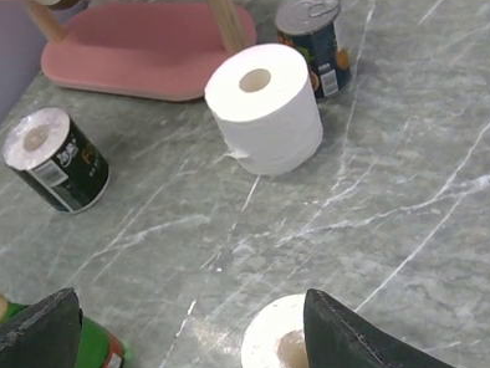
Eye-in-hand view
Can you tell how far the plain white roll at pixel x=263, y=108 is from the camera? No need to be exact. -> 50 centimetres
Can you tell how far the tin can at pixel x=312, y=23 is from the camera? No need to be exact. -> 52 centimetres
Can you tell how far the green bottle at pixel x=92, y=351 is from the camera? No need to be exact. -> 48 centimetres
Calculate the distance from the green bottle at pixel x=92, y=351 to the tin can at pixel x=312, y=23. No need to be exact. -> 41 centimetres
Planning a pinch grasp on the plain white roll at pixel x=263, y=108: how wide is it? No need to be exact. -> 10 centimetres
